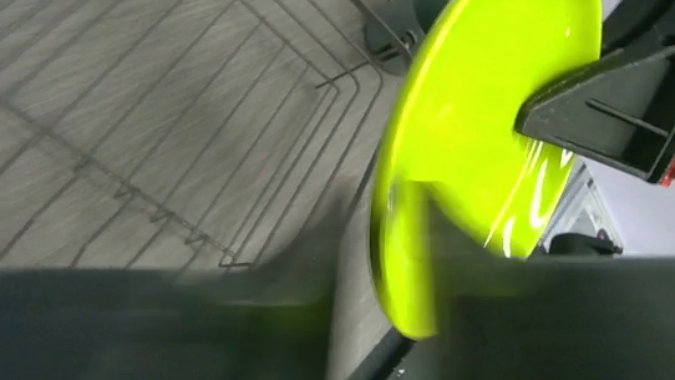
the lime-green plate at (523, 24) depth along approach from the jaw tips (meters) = 0.06
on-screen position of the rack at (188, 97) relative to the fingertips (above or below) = above
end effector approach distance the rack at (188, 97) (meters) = 0.20
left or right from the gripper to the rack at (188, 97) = left
